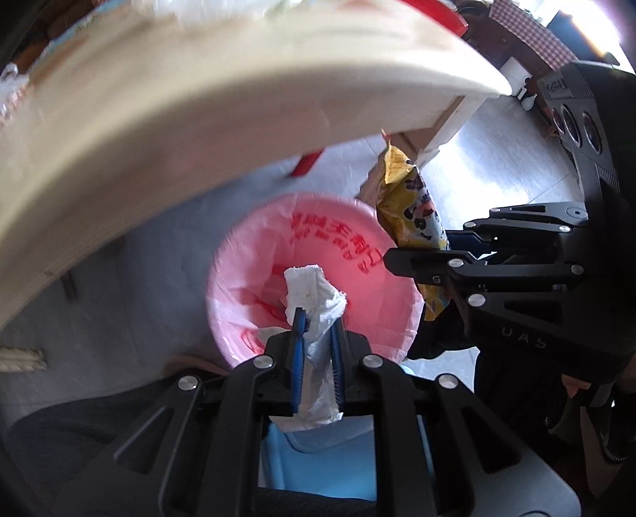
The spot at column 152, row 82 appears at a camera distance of 9.0 centimetres.
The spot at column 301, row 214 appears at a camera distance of 33.1 centimetres.
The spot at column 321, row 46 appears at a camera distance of 11.7 centimetres.
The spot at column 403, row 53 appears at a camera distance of 13.4 centimetres.
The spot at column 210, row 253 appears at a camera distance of 53.2 centimetres.
